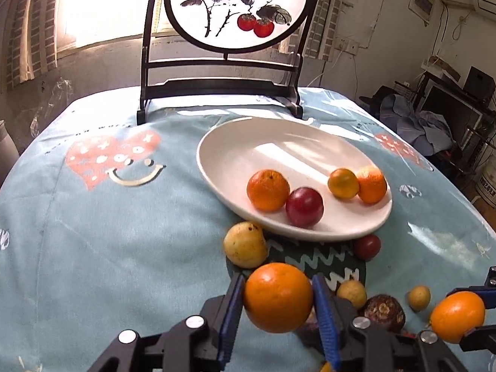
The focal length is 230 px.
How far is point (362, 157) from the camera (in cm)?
34.2
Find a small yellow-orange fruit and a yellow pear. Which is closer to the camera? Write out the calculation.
Small yellow-orange fruit: at (343, 183), depth ≈ 26.9 cm
Yellow pear: at (245, 244), depth ≈ 18.4 cm
Comparison: 18.4 < 26.9
Answer: yellow pear
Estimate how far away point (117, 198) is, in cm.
21.1
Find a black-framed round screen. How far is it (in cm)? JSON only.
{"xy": [221, 38], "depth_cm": 35.7}
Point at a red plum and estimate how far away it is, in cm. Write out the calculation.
Pixel: (304, 206)
Edge pixels: (284, 207), (323, 207)
Apparent size = 323 − 284 = 39 px
True size ≈ 3.8 cm
Depth = focal length × true size / apparent size = 230 × 3.8 / 39 = 22.4 cm
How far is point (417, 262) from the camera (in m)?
0.244
